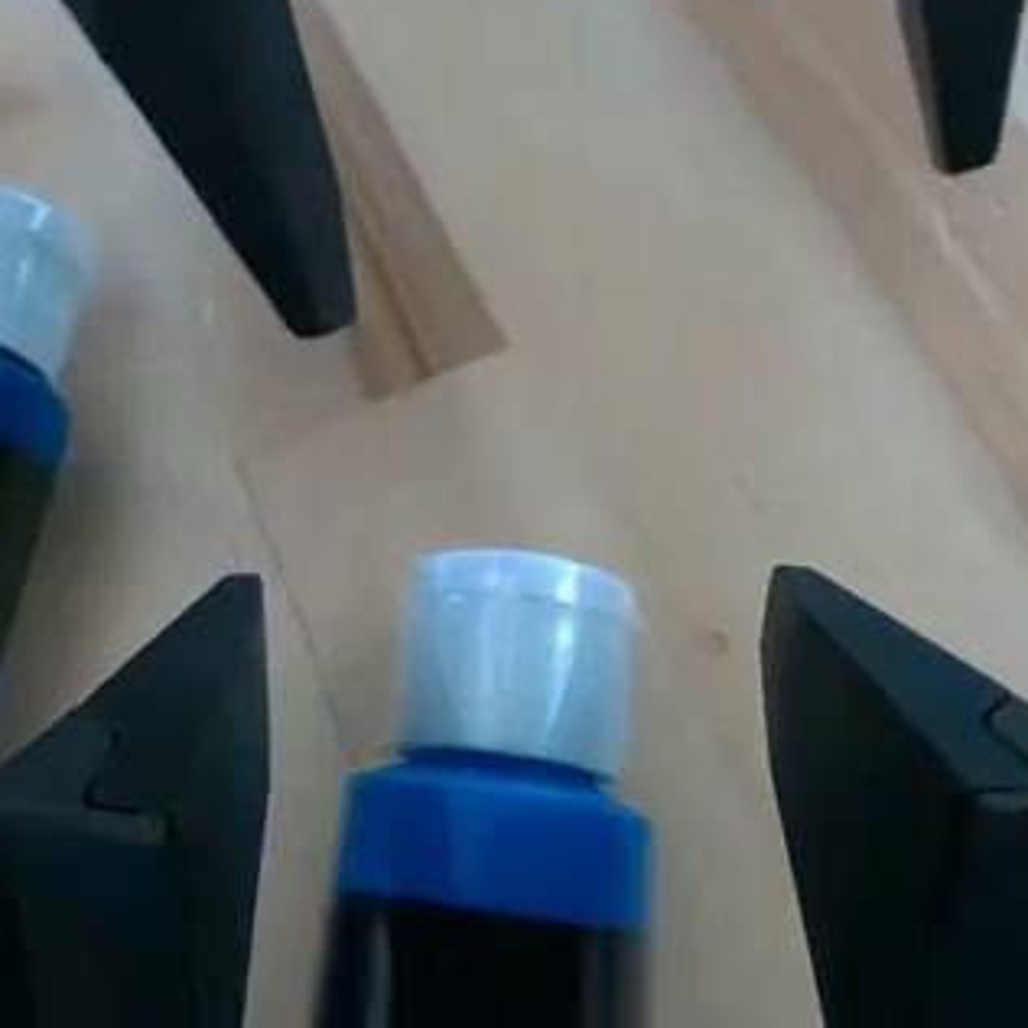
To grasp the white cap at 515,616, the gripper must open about 2.5 cm.
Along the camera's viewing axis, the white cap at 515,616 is 11.4 cm out.
